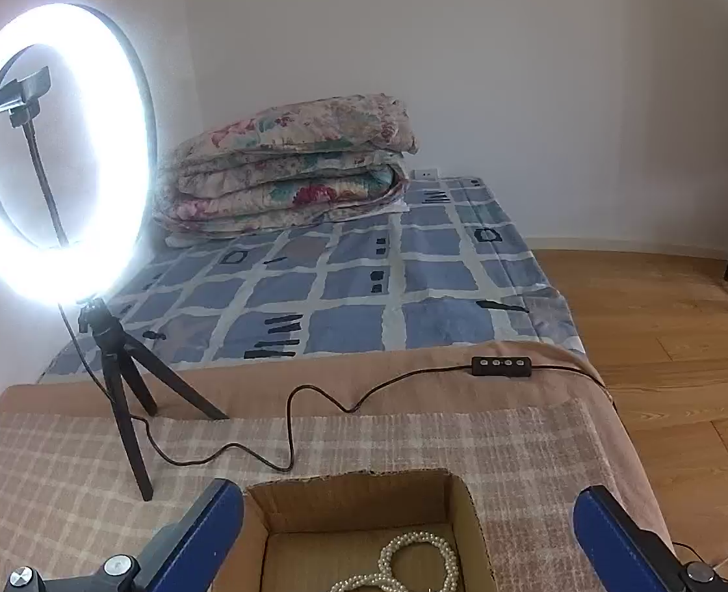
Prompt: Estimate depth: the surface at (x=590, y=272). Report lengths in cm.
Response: Approximately 131.2 centimeters

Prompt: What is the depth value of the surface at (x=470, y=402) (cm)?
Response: Approximately 39.7 centimeters

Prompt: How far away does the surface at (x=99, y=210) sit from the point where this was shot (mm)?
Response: Approximately 243 millimeters

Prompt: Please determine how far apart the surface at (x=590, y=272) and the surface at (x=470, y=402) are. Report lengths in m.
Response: Approximately 1.183 meters

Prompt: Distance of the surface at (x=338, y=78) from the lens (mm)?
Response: Approximately 1305 millimeters

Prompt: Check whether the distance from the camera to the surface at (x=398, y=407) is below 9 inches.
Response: No

